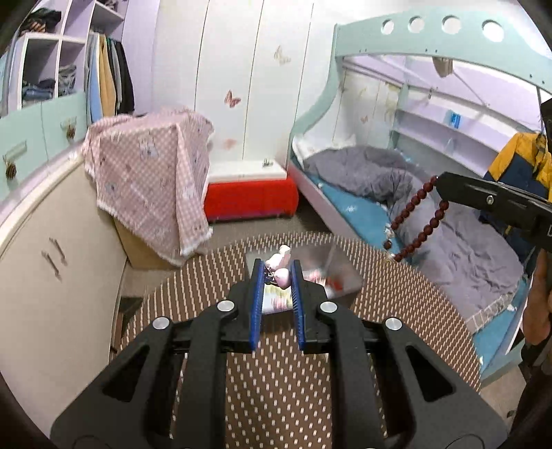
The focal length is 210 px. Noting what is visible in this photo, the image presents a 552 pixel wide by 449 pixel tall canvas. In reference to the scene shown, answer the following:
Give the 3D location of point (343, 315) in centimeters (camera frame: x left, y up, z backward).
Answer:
(-2.5, -3.8, -7.0)

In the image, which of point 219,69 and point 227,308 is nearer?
point 227,308

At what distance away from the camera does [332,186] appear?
131.1cm

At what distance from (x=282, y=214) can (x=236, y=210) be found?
365 mm

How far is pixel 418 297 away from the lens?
0.31m

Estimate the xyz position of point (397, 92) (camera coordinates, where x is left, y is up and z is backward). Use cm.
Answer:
(-122.5, 123.0, -165.9)

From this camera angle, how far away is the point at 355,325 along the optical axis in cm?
6.4

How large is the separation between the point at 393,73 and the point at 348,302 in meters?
2.16

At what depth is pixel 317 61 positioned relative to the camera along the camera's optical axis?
1356mm

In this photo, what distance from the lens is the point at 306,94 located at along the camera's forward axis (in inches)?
59.24

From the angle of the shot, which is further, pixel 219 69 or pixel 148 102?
pixel 219 69

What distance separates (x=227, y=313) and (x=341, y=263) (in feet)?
0.85

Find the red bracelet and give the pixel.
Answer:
(419, 221)

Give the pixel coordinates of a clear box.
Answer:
(331, 274)

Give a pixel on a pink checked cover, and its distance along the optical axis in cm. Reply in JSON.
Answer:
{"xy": [152, 180], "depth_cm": 81.2}

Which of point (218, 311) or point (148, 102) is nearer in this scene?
point (218, 311)

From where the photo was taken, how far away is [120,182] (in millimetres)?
771

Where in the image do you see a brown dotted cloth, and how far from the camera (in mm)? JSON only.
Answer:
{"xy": [276, 380], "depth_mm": 193}

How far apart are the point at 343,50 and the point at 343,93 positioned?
16.43 inches

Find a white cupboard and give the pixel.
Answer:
[45,276]

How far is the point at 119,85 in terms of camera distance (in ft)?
2.67

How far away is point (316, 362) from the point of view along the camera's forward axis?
0.22 metres
